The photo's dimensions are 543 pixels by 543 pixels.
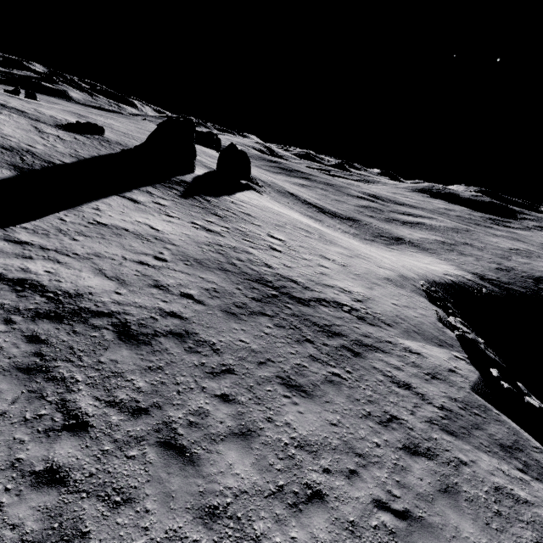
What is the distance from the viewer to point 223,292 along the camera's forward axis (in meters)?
13.1

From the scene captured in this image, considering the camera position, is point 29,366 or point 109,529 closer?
point 109,529

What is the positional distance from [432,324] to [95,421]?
59.6 ft

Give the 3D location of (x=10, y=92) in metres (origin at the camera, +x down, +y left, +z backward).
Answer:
(-41.44, 60.54, -63.00)

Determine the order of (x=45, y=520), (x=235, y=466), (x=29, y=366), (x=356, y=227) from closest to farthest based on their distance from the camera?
(x=45, y=520)
(x=235, y=466)
(x=29, y=366)
(x=356, y=227)

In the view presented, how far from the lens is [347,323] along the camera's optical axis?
551 inches

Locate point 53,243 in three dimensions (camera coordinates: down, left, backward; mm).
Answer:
(-1318, 10095, -12594)

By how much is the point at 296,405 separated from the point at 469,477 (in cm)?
545

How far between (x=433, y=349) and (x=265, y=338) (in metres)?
9.93

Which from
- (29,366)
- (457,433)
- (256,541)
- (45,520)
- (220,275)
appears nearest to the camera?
(45,520)

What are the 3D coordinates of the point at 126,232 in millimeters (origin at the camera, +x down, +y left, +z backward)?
(-2207, 8271, -15523)

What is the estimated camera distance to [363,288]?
18.9 m

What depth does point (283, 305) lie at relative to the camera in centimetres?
1373

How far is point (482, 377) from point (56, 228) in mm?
22979

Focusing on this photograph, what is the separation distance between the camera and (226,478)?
6277 mm

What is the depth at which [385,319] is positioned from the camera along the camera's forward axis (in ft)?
51.7

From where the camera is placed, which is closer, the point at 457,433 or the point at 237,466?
the point at 237,466

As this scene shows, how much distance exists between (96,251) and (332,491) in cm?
1331

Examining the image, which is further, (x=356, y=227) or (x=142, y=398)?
(x=356, y=227)

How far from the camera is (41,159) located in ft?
70.0

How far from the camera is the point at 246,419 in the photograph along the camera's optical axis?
773 cm

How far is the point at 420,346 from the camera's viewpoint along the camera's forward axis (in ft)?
47.1

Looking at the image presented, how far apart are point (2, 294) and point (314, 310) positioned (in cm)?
1237
